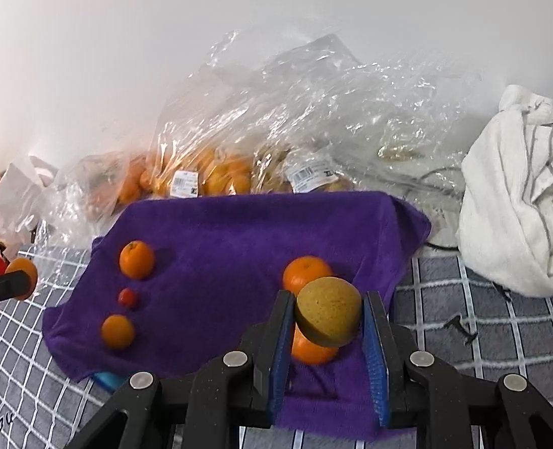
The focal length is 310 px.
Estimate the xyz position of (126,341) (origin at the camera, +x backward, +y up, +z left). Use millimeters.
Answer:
(-254, -107, 145)

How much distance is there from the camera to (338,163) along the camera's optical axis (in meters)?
0.335

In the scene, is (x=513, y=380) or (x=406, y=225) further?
(x=406, y=225)

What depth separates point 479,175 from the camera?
24.1 centimetres

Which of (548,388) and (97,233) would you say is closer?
(548,388)

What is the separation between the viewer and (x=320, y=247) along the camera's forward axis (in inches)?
11.85

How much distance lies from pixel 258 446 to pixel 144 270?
21.6 centimetres

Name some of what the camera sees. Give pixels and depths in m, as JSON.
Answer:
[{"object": "purple towel", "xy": [242, 241], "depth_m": 0.335}, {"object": "crumpled white cloth", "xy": [524, 201], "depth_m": 0.189}, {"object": "tiny red fruit", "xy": [127, 297], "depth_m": 0.290}, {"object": "yellow-brown round fruit", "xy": [330, 319], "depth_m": 0.105}]

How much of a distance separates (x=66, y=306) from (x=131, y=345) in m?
0.097

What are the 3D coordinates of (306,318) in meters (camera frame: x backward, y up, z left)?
(-0.109, -0.034, -0.010)

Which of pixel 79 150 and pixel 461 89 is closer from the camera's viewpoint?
pixel 461 89

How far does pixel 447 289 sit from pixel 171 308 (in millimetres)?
256

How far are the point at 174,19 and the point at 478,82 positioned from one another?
437 mm

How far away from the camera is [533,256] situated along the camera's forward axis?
172mm

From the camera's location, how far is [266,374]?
76mm

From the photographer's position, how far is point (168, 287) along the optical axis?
312 millimetres

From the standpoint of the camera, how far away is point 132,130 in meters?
0.502

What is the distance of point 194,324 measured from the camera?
270 mm
